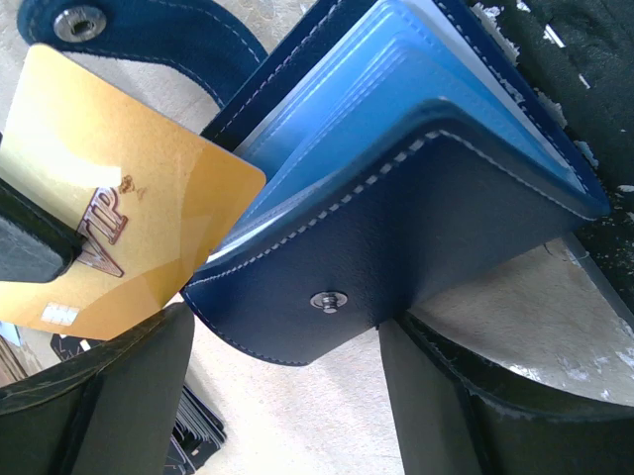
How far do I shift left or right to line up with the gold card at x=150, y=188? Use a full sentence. Laterally, the gold card at x=150, y=188 lies away from the gripper tips by 1.1 inches to the left.
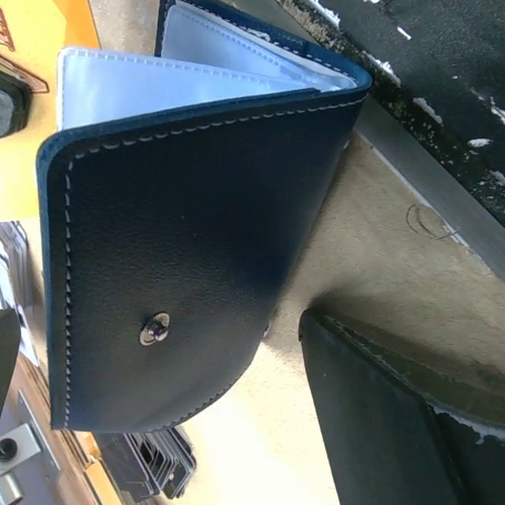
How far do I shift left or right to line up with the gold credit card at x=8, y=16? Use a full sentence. Laterally, the gold credit card at x=8, y=16 lies away from the gripper tips by 1.3 inches to the left.
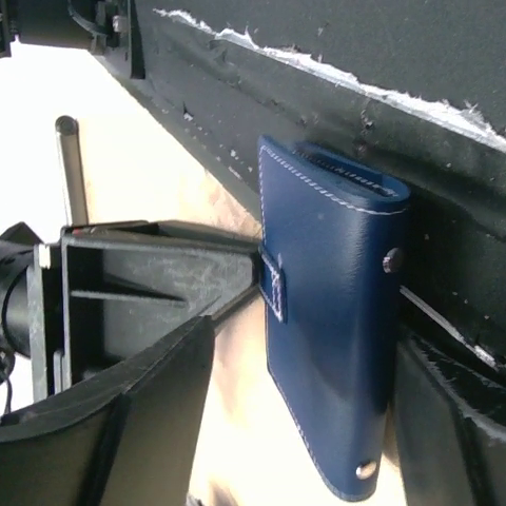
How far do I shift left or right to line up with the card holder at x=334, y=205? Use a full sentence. Laterally, the card holder at x=334, y=205 lies away from the gripper tips by 0.4 inches to the right.
